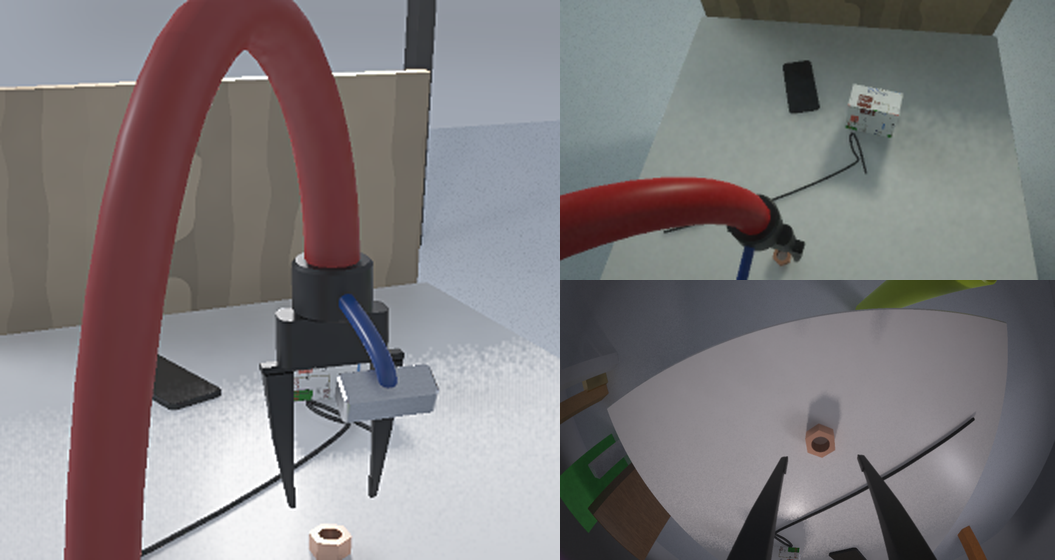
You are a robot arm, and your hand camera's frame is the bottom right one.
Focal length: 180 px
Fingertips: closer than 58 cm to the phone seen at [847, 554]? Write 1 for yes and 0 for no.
1
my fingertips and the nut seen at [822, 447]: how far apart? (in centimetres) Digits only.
4.8
